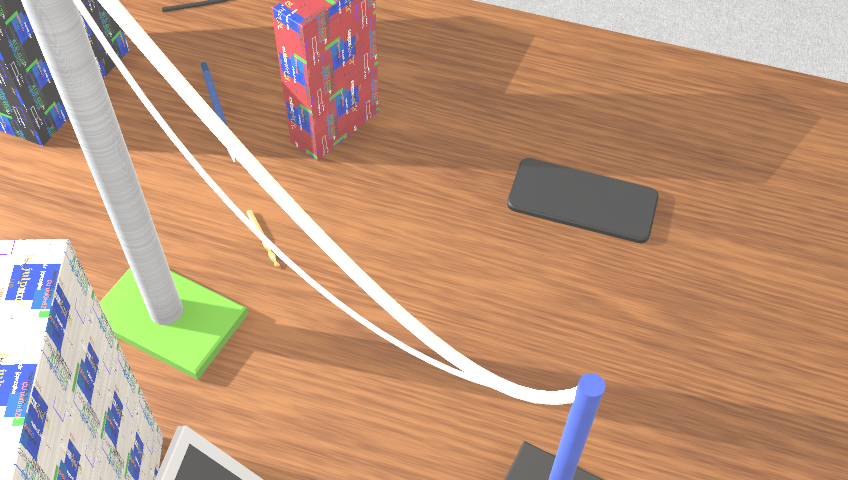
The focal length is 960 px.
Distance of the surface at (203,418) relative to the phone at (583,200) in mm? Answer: roughly 413 millimetres
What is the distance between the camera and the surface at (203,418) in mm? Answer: Approximately 807 millimetres.
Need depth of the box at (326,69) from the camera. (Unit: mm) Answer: Depth: 898 millimetres.
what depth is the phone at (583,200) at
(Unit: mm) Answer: I'd estimate 942 millimetres.
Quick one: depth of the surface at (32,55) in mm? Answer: Looks like 921 millimetres.
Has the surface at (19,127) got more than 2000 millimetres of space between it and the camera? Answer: No
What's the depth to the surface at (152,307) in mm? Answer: Maybe 821 millimetres.
